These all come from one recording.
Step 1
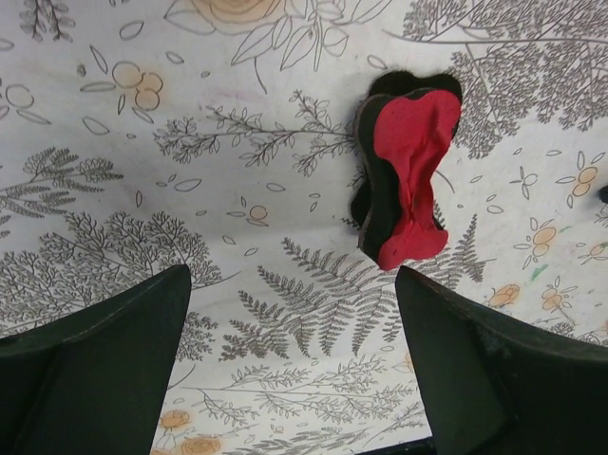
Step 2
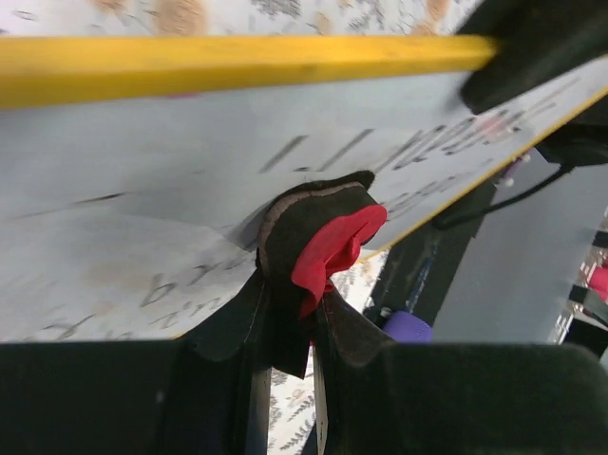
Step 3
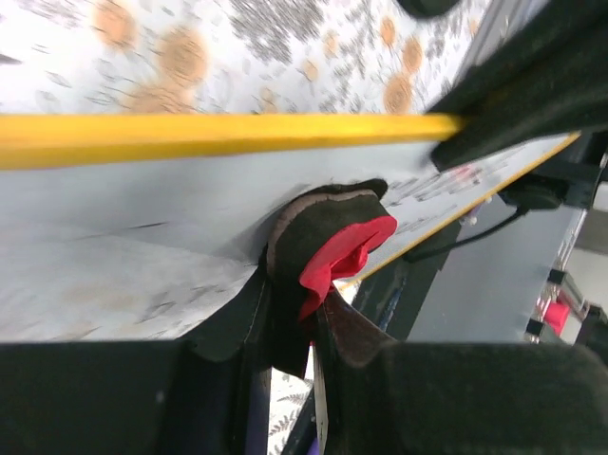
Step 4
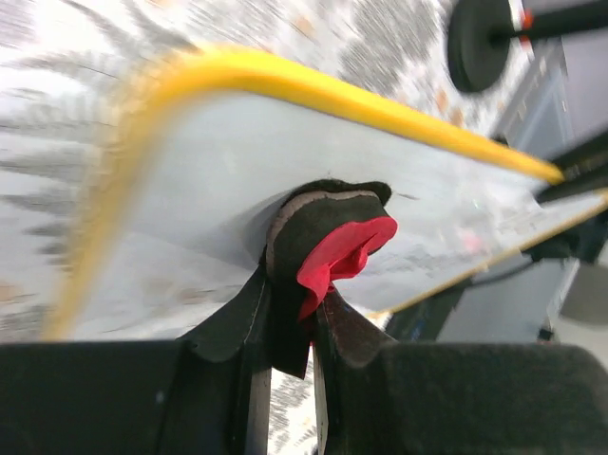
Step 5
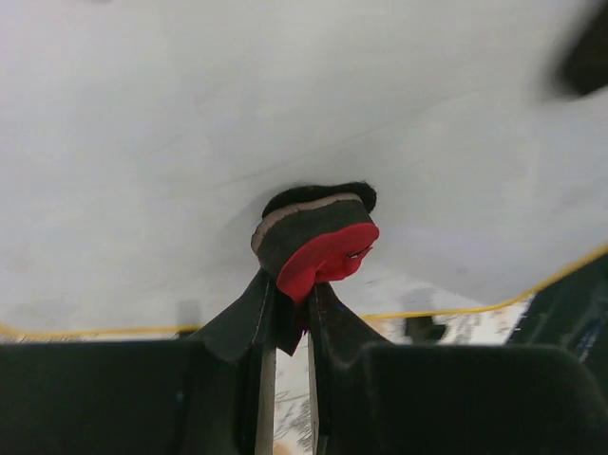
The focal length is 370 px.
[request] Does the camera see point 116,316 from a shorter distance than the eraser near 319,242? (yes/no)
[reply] No
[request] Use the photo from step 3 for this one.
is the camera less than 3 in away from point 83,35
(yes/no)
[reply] No
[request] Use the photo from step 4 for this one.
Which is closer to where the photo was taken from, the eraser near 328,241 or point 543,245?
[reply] The eraser near 328,241
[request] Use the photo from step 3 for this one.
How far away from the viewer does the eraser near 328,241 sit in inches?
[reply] Around 3.7 in
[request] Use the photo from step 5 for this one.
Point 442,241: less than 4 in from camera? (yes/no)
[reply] No
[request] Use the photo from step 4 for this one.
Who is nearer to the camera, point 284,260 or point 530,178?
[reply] Point 284,260
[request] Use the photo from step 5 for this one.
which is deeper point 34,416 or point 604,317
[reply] Point 604,317
